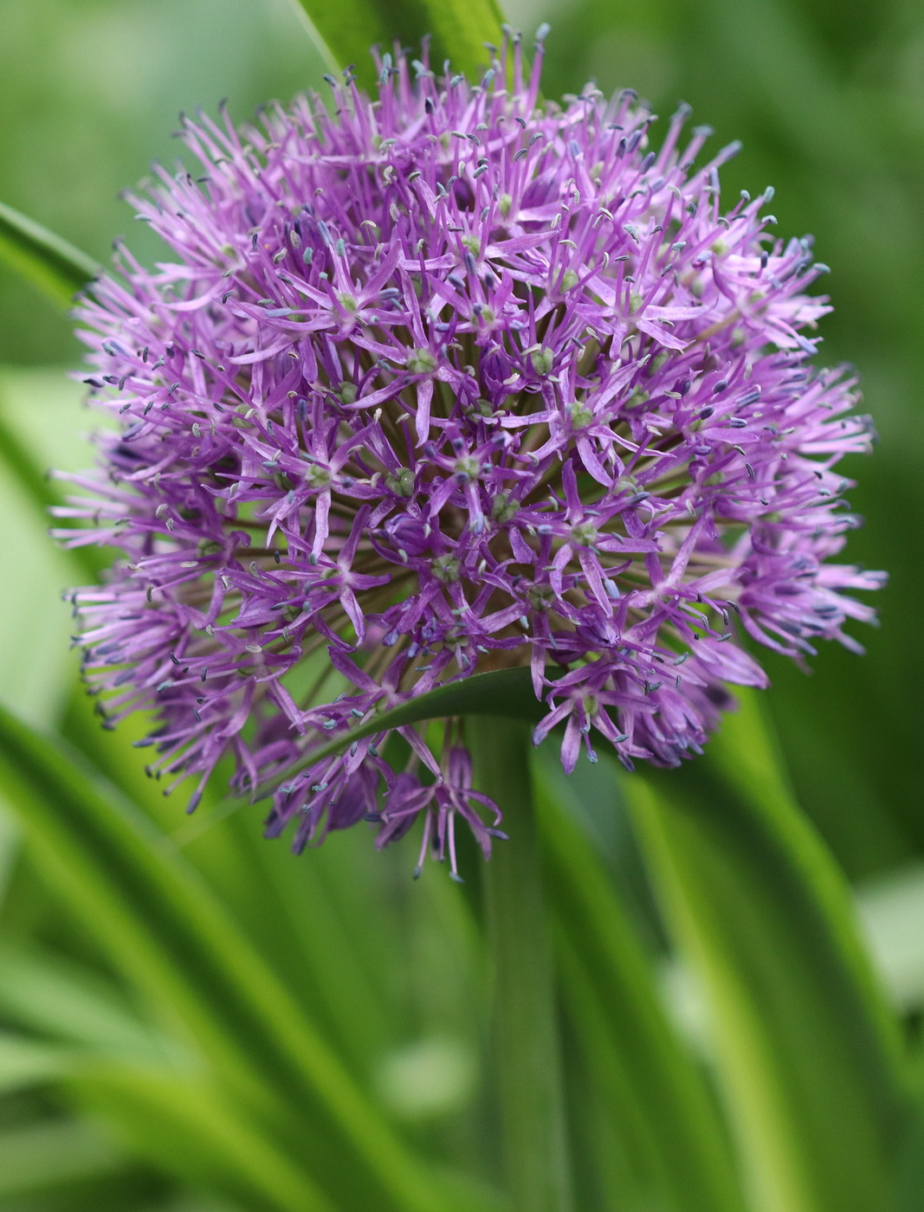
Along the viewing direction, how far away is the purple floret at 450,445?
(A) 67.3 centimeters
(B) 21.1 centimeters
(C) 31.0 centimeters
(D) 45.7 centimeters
(B)
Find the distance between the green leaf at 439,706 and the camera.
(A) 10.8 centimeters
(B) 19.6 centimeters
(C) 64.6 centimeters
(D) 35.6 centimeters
(B)
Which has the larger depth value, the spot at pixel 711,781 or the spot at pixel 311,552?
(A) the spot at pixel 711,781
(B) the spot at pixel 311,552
(A)
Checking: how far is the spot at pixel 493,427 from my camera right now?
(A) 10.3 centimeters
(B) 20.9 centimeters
(B)
